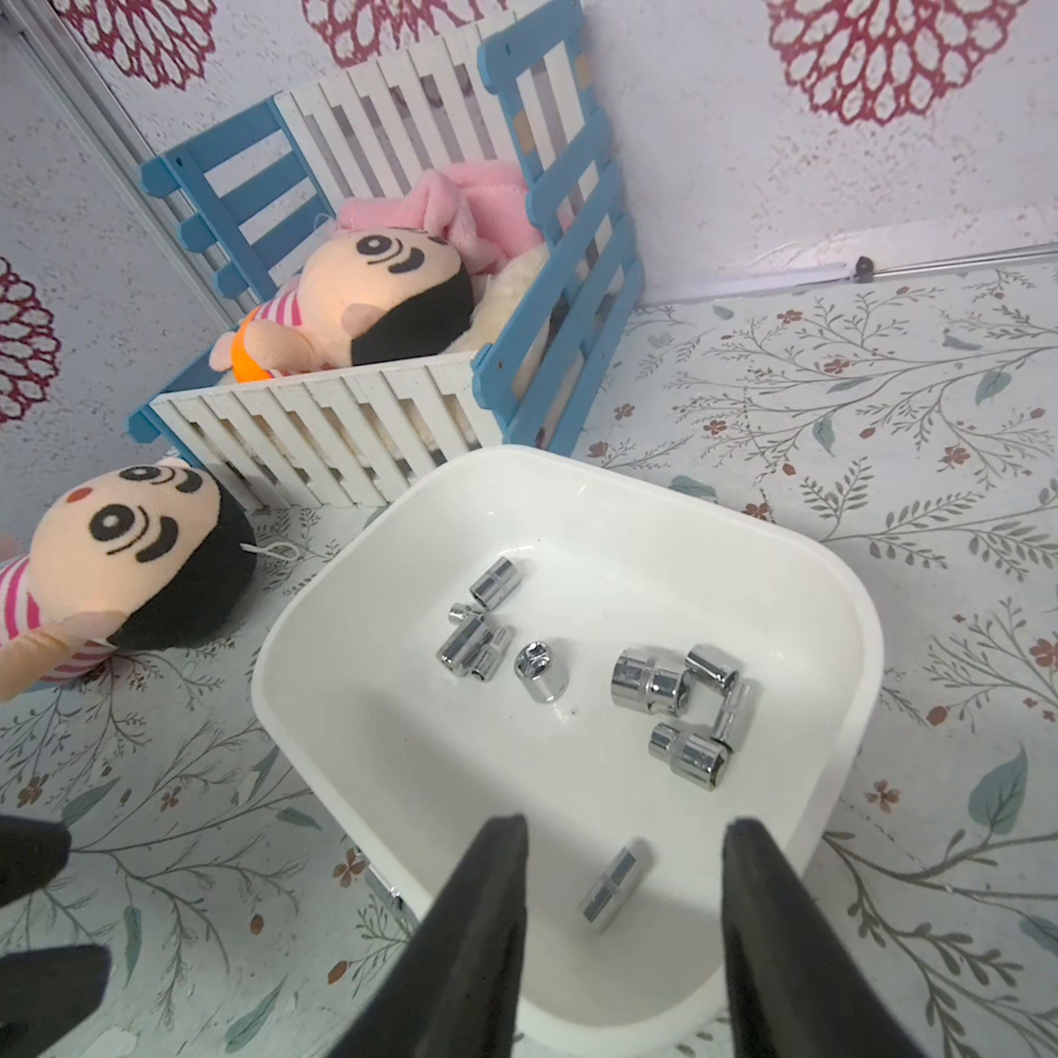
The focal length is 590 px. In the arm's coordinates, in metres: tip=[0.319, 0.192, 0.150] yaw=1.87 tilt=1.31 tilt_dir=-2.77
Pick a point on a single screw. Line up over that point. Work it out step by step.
Single screw: pixel (613, 884)
Spot straight below the gripper: (707, 979)
Error right in the image ≈ -0.043 m
Error up in the image ≈ 0.043 m
Image right, in the arm's axes = (cos(yaw), sin(yaw)) = (cos(1.87), sin(1.87)) = (-0.295, 0.956)
Image up, in the arm's axes = (-sin(yaw), cos(yaw)) = (-0.956, -0.295)
Move = error right × image right + error up × image up = -0.043 × (-0.295, 0.956) + 0.043 × (-0.956, -0.295) = (-0.028, -0.054) m
Goal = tip + move = (0.319, 0.192) + (-0.028, -0.054) = (0.291, 0.138) m
Distance to move = √((-0.028)² + (-0.054)²) = 0.061 m
Lined up before the move (within 0.02 m)? 0.061 ≥ 0.02, so no
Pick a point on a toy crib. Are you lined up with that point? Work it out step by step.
Toy crib: pixel (377, 413)
Spot straight below the gripper: (707, 979)
Error right in the image ≈ -0.176 m
Error up in the image ≈ 0.278 m
Image right, in the arm's axes = (cos(yaw), sin(yaw)) = (cos(1.87), sin(1.87)) = (-0.295, 0.956)
Image up, in the arm's axes = (-sin(yaw), cos(yaw)) = (-0.956, -0.295)
Move = error right × image right + error up × image up = -0.176 × (-0.295, 0.956) + 0.278 × (-0.956, -0.295) = (-0.214, -0.250) m
Goal = tip + move = (0.319, 0.192) + (-0.214, -0.250) = (0.105, -0.058) m
Distance to move = √((-0.214)² + (-0.250)²) = 0.329 m
Lined up (within 0.02 m)? 0.329 ≥ 0.02, so no
